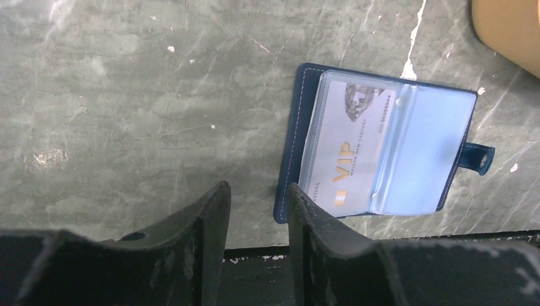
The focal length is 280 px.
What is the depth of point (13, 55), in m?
0.116
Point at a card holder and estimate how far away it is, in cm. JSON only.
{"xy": [432, 113], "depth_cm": 19.3}
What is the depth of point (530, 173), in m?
0.280
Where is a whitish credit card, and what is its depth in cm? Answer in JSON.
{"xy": [358, 106], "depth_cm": 16.9}
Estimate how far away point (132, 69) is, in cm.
13.2
